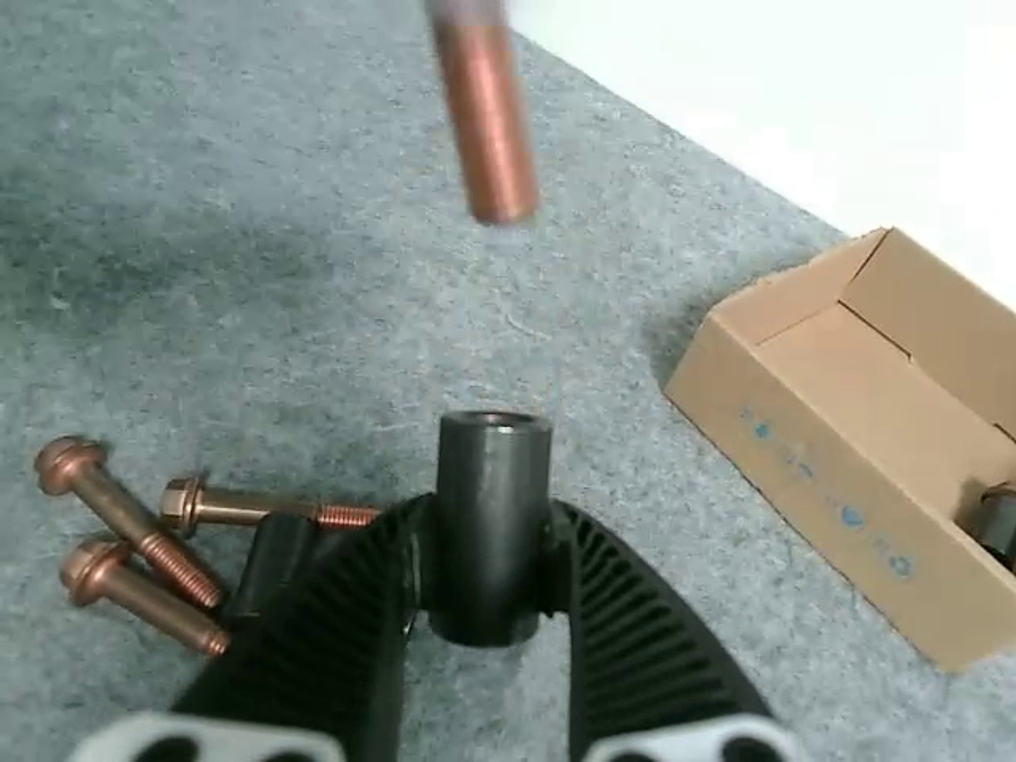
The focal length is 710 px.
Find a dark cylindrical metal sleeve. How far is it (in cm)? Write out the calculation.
Pixel: (492, 504)
Opposite edges: (482, 644), (497, 413)
Size in the image = √((497 - 482)² + (644 - 413)²) = 231 px
Real size ≈ 3.7 cm
Distance from the camera = focal length · real size / size in the image = 710 · 3.7 / 231 = 11.4 cm
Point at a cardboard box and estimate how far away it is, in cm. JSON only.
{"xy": [851, 380], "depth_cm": 35.1}
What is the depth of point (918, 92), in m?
0.39
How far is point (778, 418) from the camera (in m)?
0.27
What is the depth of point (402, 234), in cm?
34.7
